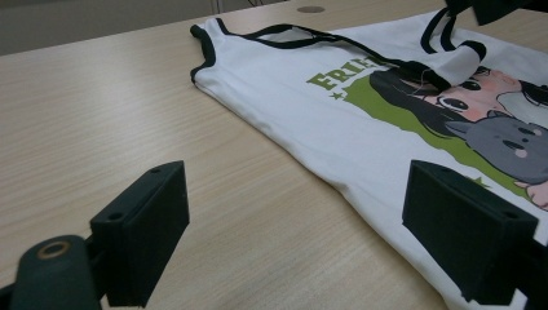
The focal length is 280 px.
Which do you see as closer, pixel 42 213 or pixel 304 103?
pixel 42 213

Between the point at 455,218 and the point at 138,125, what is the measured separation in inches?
8.74

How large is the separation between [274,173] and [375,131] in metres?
0.083

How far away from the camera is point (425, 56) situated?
0.293m

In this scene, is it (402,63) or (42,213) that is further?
(402,63)

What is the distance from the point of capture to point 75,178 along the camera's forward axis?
181mm

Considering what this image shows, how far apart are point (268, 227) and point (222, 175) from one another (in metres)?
0.050

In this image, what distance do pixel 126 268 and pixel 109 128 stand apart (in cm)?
19.5

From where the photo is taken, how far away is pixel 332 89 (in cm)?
25.5

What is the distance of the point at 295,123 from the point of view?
216 mm

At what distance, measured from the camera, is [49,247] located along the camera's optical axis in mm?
58

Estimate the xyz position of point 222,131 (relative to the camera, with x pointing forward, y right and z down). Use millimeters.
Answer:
(217, -39, -19)

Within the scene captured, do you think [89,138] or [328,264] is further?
[89,138]

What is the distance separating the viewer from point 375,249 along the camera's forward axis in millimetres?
137

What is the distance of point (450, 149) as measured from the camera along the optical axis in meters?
0.187

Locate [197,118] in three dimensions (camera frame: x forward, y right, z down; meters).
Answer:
(0.232, -0.064, -0.031)

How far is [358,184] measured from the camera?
0.165m

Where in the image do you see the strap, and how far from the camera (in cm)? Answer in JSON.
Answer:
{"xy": [454, 61], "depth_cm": 24.1}
